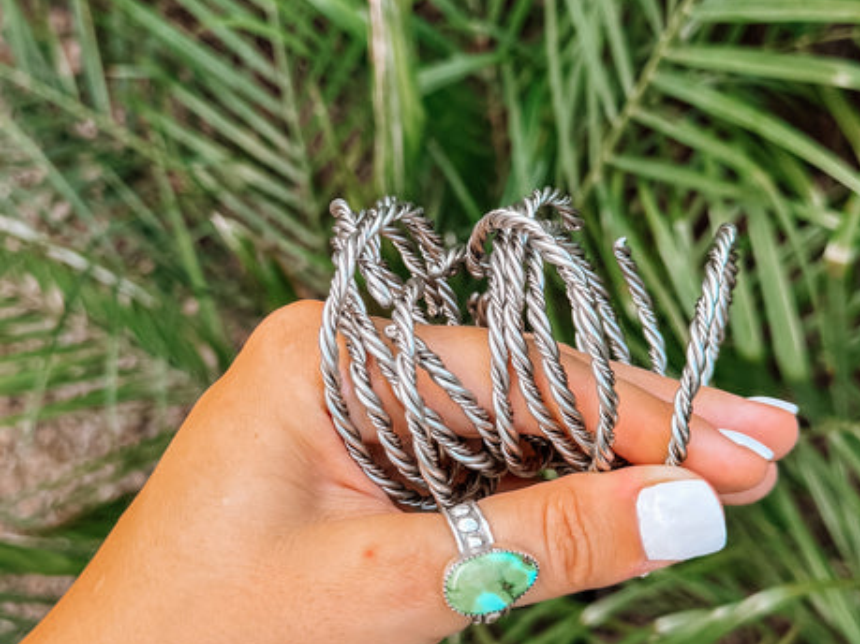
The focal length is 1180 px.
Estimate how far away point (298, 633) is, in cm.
18.9
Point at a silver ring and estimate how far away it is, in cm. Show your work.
Position in the image: (484, 568)
Edges: (459, 506), (501, 616)
Apparent span = sqrt((501 - 459)**2 + (616 - 506)**2) = 118 px
Actual span ~ 1.8 cm
Depth = focal length * actual span / apparent span = 1180 * 1.8 / 118 = 18.0 cm
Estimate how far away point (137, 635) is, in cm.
19.4
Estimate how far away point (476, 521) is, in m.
0.18
